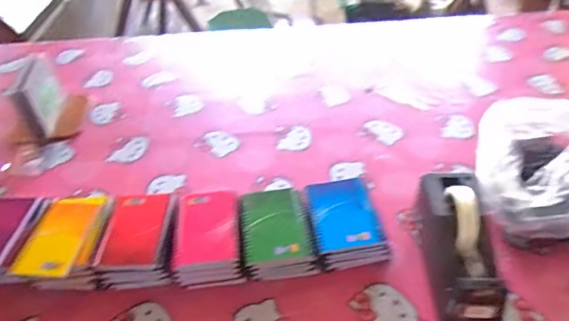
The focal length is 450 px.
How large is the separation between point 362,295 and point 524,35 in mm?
895

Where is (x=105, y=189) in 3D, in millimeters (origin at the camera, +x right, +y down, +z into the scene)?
(-307, 50, 780)

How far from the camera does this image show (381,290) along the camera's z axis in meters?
0.626

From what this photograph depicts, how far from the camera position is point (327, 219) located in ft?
2.204

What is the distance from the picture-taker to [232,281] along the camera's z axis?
0.636m

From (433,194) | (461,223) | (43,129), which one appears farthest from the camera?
(43,129)

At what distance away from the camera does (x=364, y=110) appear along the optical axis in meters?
0.935

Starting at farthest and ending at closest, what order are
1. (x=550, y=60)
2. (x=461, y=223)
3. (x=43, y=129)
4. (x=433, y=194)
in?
(x=550, y=60)
(x=43, y=129)
(x=433, y=194)
(x=461, y=223)

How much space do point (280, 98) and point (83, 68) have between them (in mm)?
525

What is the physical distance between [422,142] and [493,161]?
0.212m

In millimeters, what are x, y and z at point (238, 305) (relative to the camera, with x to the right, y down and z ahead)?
(-63, 197, 618)

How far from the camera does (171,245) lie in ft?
2.139

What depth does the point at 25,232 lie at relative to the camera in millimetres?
694

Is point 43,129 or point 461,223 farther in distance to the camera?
point 43,129

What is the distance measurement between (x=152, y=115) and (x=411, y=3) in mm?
2017

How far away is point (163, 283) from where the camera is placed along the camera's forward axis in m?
0.643

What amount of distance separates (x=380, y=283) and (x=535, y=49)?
2.654 feet

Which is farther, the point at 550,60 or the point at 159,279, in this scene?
the point at 550,60

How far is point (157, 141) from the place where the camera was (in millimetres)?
901

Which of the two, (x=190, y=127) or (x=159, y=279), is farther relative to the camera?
(x=190, y=127)

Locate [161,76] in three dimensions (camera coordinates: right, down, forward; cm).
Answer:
(-29.6, -20.2, 109.3)

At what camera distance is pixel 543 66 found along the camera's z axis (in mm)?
1061

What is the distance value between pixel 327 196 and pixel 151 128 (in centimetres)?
42.5
